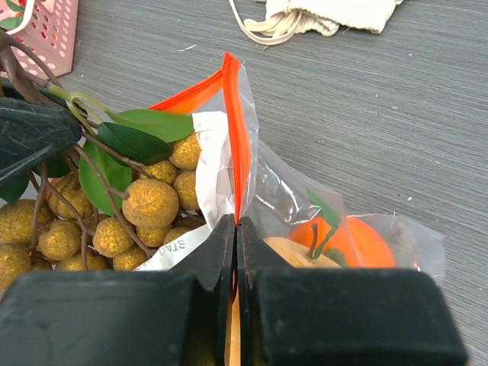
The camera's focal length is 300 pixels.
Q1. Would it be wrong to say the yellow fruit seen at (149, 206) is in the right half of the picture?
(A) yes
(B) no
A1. (A) yes

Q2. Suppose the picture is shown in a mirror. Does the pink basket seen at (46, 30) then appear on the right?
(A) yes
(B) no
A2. (A) yes

